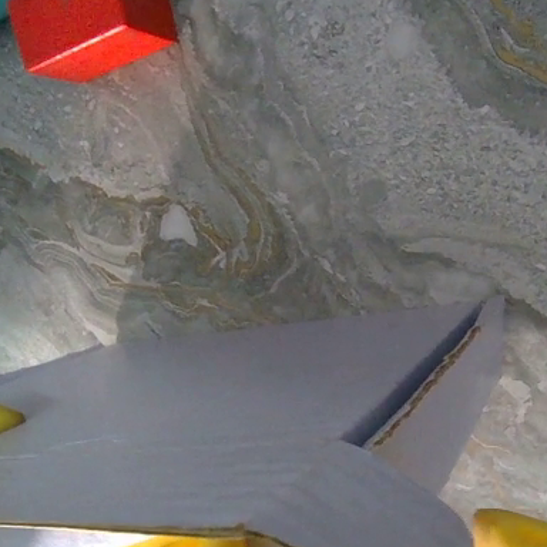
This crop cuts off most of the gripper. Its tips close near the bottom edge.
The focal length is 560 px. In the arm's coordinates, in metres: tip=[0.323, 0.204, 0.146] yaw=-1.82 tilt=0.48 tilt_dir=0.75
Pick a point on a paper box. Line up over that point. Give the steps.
Paper box: pixel (311, 439)
Going straight down, the gripper lands at: (490, 371)
Gap right in the picture: about -0.012 m
Gap up in the picture: about 0.015 m (measured parallel to the ground, though from here the point appears below the landing spot)
Picture right, in the arm's axes = (cos(yaw), sin(yaw)) = (cos(-1.82), sin(-1.82)) = (-0.247, -0.969)
Picture up, in the arm's axes = (-sin(yaw), cos(yaw)) = (0.969, -0.247)
Move = gap right * picture right + gap up * picture up = -0.012 * (-0.247, -0.969) + 0.015 * (0.969, -0.247) = (0.017, 0.008) m
Target = tip + move = (0.323, 0.204) + (0.017, 0.008) = (0.340, 0.212) m
Length of the move = sqrt(0.017^2 + 0.008^2) = 0.019 m
Lined up to begin with (within 0.02 m)? 0.019 < 0.02, so yes
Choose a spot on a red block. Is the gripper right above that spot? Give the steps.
Red block: pixel (79, 33)
Going straight down, the gripper lands at: (490, 371)
Gap right in the picture: about -0.159 m
Gap up in the picture: about 0.130 m
Picture right, in the arm's axes = (cos(yaw), sin(yaw)) = (cos(-1.82), sin(-1.82)) = (-0.247, -0.969)
Picture up, in the arm's axes = (-sin(yaw), cos(yaw)) = (0.969, -0.247)
Move = gap right * picture right + gap up * picture up = -0.159 * (-0.247, -0.969) + 0.130 * (0.969, -0.247) = (0.165, 0.122) m
Target = tip + move = (0.323, 0.204) + (0.165, 0.122) = (0.488, 0.326) m
Length of the move = sqrt(0.165^2 + 0.122^2) = 0.205 m
Lined up (within 0.02 m)? 0.205 >= 0.02, so no
